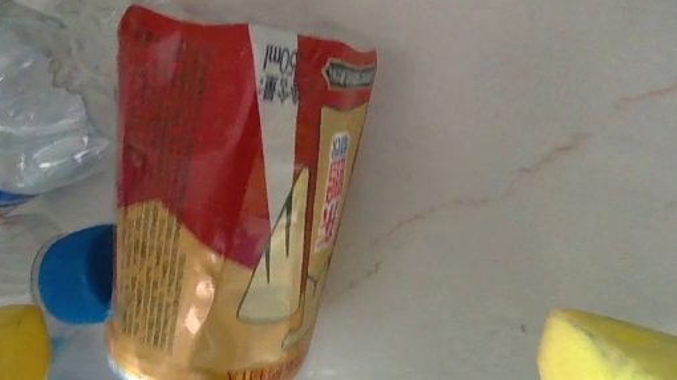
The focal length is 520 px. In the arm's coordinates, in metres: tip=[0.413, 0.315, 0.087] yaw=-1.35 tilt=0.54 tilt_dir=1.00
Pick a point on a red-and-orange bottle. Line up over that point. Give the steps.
Red-and-orange bottle: pixel (235, 213)
Going straight down, the gripper lands at: (381, 239)
Gap right in the image ≈ -0.019 m
Gap up in the image ≈ 0.018 m
Image right, in the arm's axes = (cos(yaw), sin(yaw)) = (cos(-1.35), sin(-1.35)) = (0.219, -0.976)
Image up, in the arm's axes = (-sin(yaw), cos(yaw)) = (0.976, 0.219)
Move = gap right * image right + gap up * image up = -0.019 * (0.219, -0.976) + 0.018 * (0.976, 0.219) = (0.013, 0.022) m
Target = tip + move = (0.413, 0.315) + (0.013, 0.022) = (0.426, 0.337) m
Distance to move = sqrt(0.013^2 + 0.022^2) = 0.026 m
Lined up already (within 0.02 m)? 0.026 >= 0.02, so no
